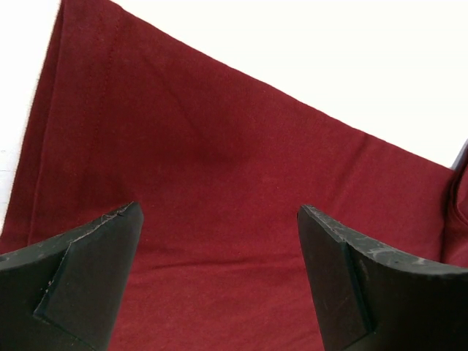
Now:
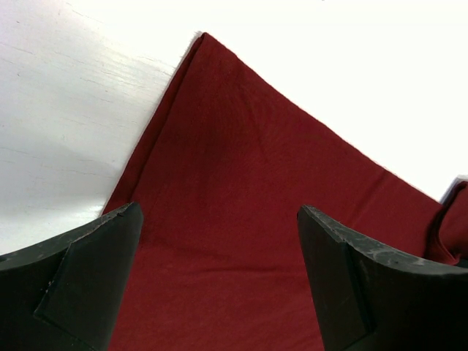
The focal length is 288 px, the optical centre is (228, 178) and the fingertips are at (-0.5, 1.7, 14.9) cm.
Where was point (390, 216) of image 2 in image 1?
[386, 189]
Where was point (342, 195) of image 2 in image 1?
[314, 169]
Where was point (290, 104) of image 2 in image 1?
[213, 62]
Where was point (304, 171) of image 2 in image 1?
[255, 143]
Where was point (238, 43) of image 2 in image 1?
out of view
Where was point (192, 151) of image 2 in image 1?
[97, 131]
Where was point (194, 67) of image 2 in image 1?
[68, 27]
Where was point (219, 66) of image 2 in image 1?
[101, 22]
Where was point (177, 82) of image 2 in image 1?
[54, 49]
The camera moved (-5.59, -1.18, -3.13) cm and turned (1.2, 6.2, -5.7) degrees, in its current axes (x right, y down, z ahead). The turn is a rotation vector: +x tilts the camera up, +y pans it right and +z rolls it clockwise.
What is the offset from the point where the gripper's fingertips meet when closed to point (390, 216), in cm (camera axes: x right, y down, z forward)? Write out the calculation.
In image 1: (386, 189)
Lens distortion: small
Without the rotation = (386, 189) rotated by (-1.2, -6.2, 5.7) degrees = (346, 208)
Shift in x = 346 − 390 = -44 px
Pixels from centre = 346 − 228 = 118 px
Depth = (focal length × move right − pixels from centre × move ahead) ÷ shift = (288 × (-5.59) − 118 × (-3.13)) ÷ (-44) = (-1609.92 − (-369.34)) ÷ (-44) = -1240.58 ÷ (-44) = 28.2 cm
Right of the camera ≈ 16.1 cm
Down from the camera ≈ 3.7 cm
From the fingertips = (right, down, depth) − fingertips = (16.1, 3.7, 28.2) − (-0.5, 1.7, 14.9) = (16.6, 2.0, 13.3) cm
Between the fingers? no
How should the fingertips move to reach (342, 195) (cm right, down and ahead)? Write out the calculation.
In image 1: (314, 169)
Lens distortion: small
Without the rotation = (314, 169) rotated by (-1.2, -6.2, 5.7) degrees = (281, 182)
Shift in x = 281 − 342 = -61 px
Pixels from centre = 281 − 228 = 53 px
Depth = (focal length × move right − pixels from centre × move ahead) ÷ shift = (288 × (-5.59) − 53 × (-3.13)) ÷ (-61) = (-1609.92 − (-165.89)) ÷ (-61) = -1444.03 ÷ (-61) = 23.7 cm
Right of the camera = (x − centre x) × depth ÷ focal length = (342 − 228) × 23.7 ÷ 288 = 9.4 cm
Down from the camera = (y − centre y) × depth ÷ focal length = (195 − 178) × 23.7 ÷ 288 = 1.4 cm
From the fingertips = (right, down, depth) − fingertips = (9.4, 1.4, 23.7) − (-0.5, 1.7, 14.9) = (9.9, -0.3, 8.8) cm
Between the fingers? no
